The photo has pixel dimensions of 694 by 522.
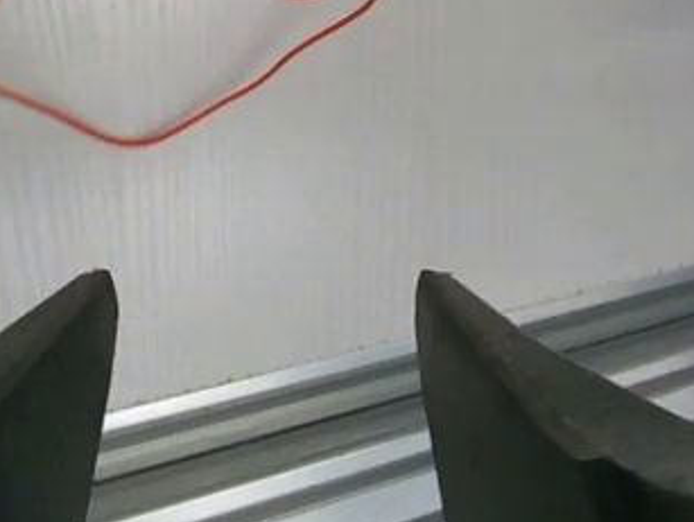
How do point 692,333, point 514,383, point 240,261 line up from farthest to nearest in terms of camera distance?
point 692,333 > point 240,261 > point 514,383

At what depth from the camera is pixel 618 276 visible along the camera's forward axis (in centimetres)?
38.0

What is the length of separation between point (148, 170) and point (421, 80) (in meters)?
0.10

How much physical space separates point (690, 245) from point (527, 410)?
334 millimetres

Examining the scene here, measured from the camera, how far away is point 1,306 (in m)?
0.26

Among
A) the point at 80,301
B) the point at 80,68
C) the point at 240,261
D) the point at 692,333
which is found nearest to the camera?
the point at 80,301

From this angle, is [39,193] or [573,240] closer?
[39,193]

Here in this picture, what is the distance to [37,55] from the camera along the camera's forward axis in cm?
23.5

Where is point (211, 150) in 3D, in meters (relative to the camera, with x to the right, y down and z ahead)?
(-0.044, -0.034, 0.271)

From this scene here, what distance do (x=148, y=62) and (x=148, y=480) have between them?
143 millimetres

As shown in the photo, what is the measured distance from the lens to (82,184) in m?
0.26

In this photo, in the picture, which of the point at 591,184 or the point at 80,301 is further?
the point at 591,184

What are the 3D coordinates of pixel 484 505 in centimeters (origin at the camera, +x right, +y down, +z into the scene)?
(1.5, 2.8, 10.6)

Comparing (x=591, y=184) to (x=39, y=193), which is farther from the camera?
(x=591, y=184)

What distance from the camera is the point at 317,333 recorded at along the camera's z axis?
314mm

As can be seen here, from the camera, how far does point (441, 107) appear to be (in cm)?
30.7

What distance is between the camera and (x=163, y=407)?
0.29 meters

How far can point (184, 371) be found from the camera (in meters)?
0.29

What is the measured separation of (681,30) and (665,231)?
3.33 inches

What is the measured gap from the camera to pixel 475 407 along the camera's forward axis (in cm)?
10.8

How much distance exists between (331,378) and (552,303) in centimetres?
10.1

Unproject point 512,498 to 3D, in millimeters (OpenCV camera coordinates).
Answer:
(16, 24, 93)

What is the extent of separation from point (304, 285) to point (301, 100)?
0.07 meters
